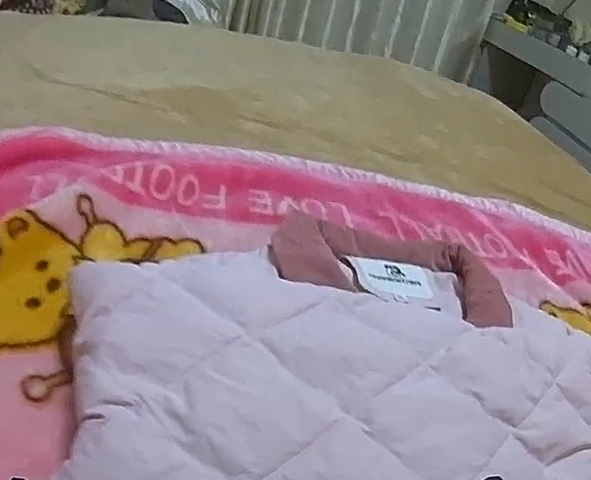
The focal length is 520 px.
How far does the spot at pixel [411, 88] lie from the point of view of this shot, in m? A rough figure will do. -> 1.37 metres
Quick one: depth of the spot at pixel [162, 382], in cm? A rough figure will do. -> 26 centimetres
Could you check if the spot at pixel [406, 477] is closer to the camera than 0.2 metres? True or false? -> false
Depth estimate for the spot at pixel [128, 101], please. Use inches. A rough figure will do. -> 33 inches
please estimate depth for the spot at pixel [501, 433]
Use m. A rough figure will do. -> 0.28 metres
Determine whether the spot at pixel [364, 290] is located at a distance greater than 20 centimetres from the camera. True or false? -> true
